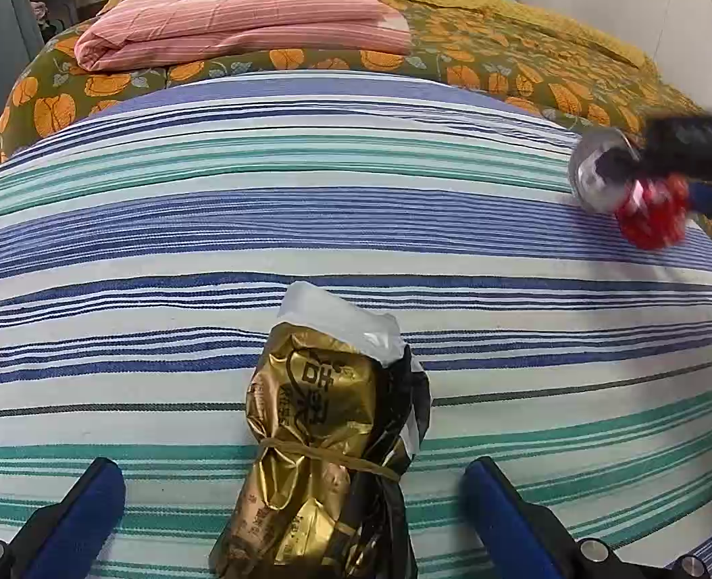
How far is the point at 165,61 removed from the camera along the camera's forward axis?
1.121ft

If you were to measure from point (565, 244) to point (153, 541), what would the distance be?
22.8 cm

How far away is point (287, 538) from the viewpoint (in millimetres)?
77

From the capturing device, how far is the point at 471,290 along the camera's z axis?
6.63 inches

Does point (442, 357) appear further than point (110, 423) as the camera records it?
Yes

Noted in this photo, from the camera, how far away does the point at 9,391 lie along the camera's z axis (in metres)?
0.11

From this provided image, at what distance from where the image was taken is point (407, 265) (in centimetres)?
17.3

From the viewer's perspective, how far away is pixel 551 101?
0.42m

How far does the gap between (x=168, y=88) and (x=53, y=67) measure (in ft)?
0.46

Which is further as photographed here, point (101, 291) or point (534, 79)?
point (534, 79)

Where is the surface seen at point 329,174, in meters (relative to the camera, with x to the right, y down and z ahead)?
(-0.013, -0.062, 0.217)

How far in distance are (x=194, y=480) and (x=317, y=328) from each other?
0.06m

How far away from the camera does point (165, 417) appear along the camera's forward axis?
0.11 meters

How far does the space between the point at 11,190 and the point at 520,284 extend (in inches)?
11.80

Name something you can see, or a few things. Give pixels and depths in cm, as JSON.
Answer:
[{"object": "striped bedsheet", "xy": [92, 278], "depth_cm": 14.8}]

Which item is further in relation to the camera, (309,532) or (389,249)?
(389,249)

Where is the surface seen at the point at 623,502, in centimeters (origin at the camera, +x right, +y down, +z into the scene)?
(9.9, 6.9, 11.0)

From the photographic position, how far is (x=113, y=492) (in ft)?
0.28
